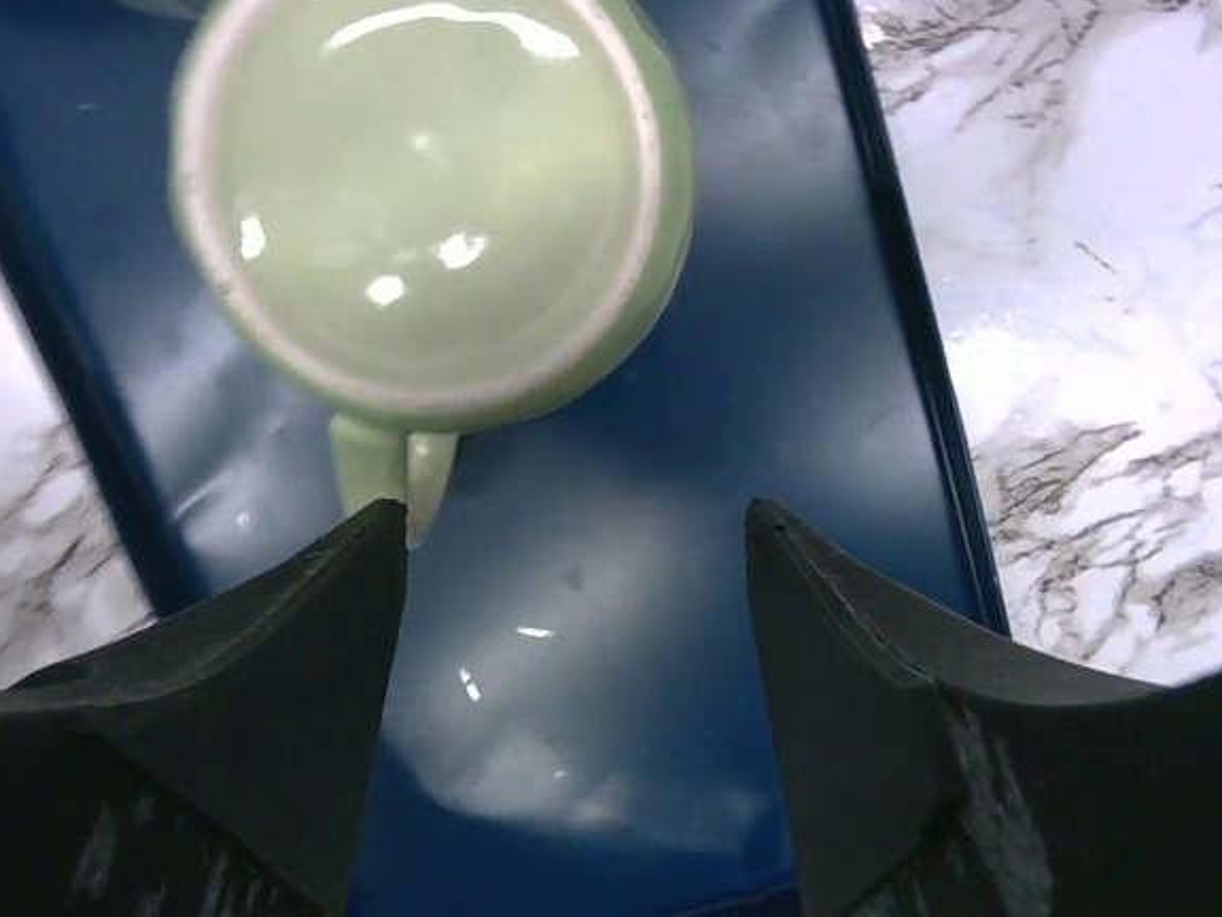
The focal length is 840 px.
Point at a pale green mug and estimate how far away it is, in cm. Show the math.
Pixel: (435, 162)
Edge pixels: (227, 313), (660, 46)
Span in the image = √((660 − 227)² + (313 − 46)²) = 509 px
Actual span ≈ 7.6 cm
Distance from the camera = focal length × actual span ÷ span in the image = 840 × 7.6 ÷ 509 = 12.5 cm
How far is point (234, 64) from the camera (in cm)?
11.5
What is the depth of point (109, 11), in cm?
19.9
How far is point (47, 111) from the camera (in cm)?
20.4
